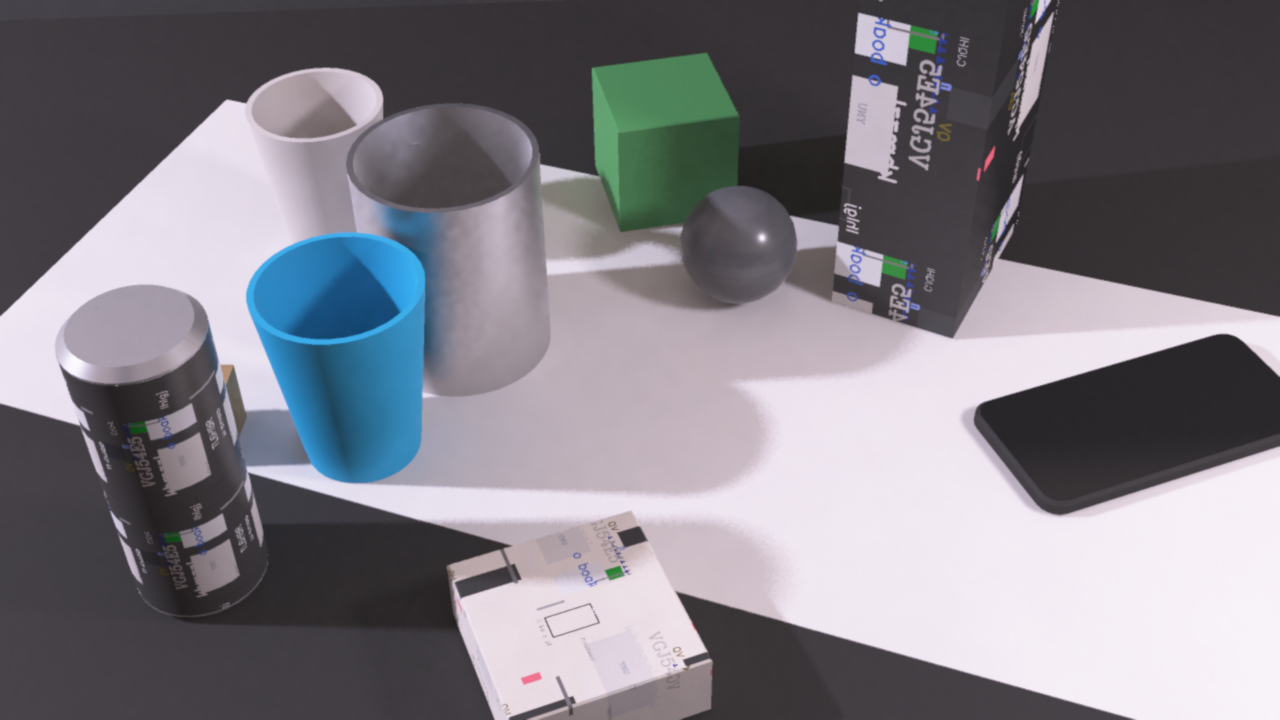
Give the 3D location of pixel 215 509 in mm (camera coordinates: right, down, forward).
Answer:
(-160, 56, 584)

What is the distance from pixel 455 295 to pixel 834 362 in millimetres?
182

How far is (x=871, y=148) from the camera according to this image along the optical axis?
693 millimetres

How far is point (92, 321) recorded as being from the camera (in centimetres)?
54.8

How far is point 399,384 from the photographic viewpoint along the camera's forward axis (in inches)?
25.16

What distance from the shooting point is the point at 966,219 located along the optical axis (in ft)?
2.270

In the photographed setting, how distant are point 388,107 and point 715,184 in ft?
0.712

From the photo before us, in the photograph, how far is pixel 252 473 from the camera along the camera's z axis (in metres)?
0.678

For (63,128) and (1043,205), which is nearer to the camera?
(1043,205)

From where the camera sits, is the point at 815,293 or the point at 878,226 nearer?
the point at 878,226

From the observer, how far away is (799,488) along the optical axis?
2.188 feet

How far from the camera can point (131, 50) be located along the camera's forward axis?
0.948 m

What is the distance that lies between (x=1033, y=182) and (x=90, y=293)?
494mm

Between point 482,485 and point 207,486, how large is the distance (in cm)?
13.3

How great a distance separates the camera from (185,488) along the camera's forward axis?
56.9cm

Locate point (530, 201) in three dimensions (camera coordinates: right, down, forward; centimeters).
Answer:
(-4.7, -6.9, 66.9)

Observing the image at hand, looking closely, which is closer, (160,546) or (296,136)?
(160,546)

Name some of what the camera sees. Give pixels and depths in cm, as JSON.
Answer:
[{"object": "cup", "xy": [312, 162], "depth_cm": 72.8}, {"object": "mug", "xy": [466, 243], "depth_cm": 65.5}]
